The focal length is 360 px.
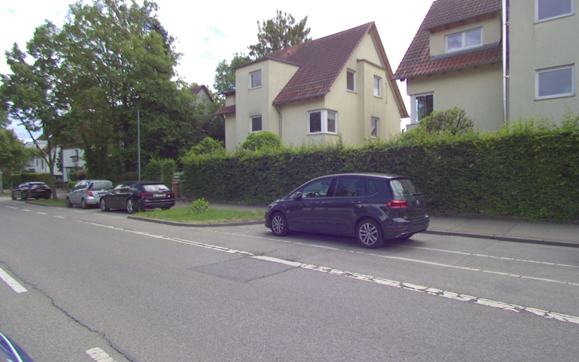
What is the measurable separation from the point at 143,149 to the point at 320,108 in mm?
14484

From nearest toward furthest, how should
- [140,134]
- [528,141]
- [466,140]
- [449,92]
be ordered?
1. [528,141]
2. [466,140]
3. [449,92]
4. [140,134]

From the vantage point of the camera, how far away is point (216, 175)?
19.3m

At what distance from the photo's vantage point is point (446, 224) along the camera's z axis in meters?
9.97

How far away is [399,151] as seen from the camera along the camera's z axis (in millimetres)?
12425

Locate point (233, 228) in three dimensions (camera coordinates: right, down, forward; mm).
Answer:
(-1716, 1415, 11371)

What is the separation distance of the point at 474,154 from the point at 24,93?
25214 millimetres

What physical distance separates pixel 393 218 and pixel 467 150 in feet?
18.0

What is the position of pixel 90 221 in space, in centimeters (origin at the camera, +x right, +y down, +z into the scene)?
(-749, 148, 1402)

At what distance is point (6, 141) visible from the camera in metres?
41.0

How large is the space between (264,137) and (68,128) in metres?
14.5

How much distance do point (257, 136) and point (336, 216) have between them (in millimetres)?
11668

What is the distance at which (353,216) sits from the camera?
25.3ft

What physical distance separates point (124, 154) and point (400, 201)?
949 inches

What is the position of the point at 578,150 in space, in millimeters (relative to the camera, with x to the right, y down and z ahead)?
(7491, -769, 9090)

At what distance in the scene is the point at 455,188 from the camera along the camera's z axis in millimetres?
11145

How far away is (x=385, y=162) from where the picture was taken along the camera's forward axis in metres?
12.7

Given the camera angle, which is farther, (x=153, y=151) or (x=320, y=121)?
(x=153, y=151)

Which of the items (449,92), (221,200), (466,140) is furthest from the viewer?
(221,200)

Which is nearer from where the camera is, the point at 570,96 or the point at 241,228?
the point at 241,228

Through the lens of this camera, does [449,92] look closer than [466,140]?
No

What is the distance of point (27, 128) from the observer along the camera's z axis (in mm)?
23169

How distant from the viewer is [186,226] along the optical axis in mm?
11800
